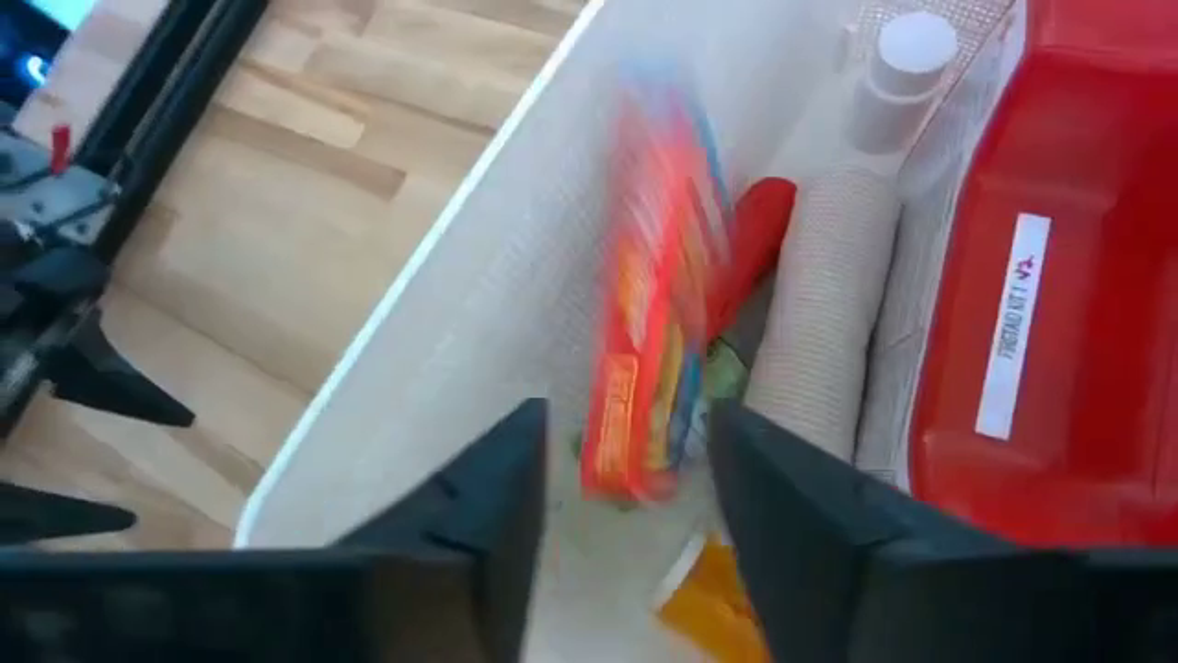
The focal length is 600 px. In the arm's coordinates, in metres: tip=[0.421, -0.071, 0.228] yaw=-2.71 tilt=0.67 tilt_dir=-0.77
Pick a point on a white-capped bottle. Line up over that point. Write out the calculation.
White-capped bottle: at (904, 67)
Spot straight below the gripper: (723, 475)
Error right in the image ≈ 0.095 m
Error up in the image ≈ 0.178 m
Image right, in the arm's axes = (cos(yaw), sin(yaw)) = (cos(-2.71), sin(-2.71)) = (-0.908, -0.418)
Image up, in the arm's axes = (-sin(yaw), cos(yaw)) = (0.418, -0.908)
Move = error right * image right + error up * image up = 0.095 * (-0.908, -0.418) + 0.178 * (0.418, -0.908) = (-0.012, -0.201) m
New position = tip + move = (0.421, -0.071) + (-0.012, -0.201) = (0.409, -0.272) m
Length of the move = sqrt((-0.012)^2 + (-0.201)^2) = 0.201 m
Lined up already (within 0.02 m)? 0.201 >= 0.02, so no
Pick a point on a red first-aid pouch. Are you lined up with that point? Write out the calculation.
Red first-aid pouch: at (1050, 277)
Spot straight below the gripper: (723, 475)
Error right in the image ≈ 0.105 m
Error up in the image ≈ 0.052 m
Image right, in the arm's axes = (cos(yaw), sin(yaw)) = (cos(-2.71), sin(-2.71)) = (-0.908, -0.418)
Image up, in the arm's axes = (-sin(yaw), cos(yaw)) = (0.418, -0.908)
Move = error right * image right + error up * image up = 0.105 * (-0.908, -0.418) + 0.052 * (0.418, -0.908) = (-0.074, -0.091) m
New position = tip + move = (0.421, -0.071) + (-0.074, -0.091) = (0.347, -0.162) m
Length of the move = sqrt((-0.074)^2 + (-0.091)^2) = 0.117 m
Lined up (within 0.02 m)? 0.117 >= 0.02, so no
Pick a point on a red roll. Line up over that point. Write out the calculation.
Red roll: at (764, 203)
Spot straight below the gripper: (723, 475)
Error right in the image ≈ 0.029 m
Error up in the image ≈ 0.125 m
Image right, in the arm's axes = (cos(yaw), sin(yaw)) = (cos(-2.71), sin(-2.71)) = (-0.908, -0.418)
Image up, in the arm's axes = (-sin(yaw), cos(yaw)) = (0.418, -0.908)
Move = error right * image right + error up * image up = 0.029 * (-0.908, -0.418) + 0.125 * (0.418, -0.908) = (0.026, -0.126) m
New position = tip + move = (0.421, -0.071) + (0.026, -0.126) = (0.447, -0.197) m
Length of the move = sqrt(0.026^2 + (-0.126)^2) = 0.129 m
Lined up already (within 0.02 m)? 0.129 >= 0.02, so no
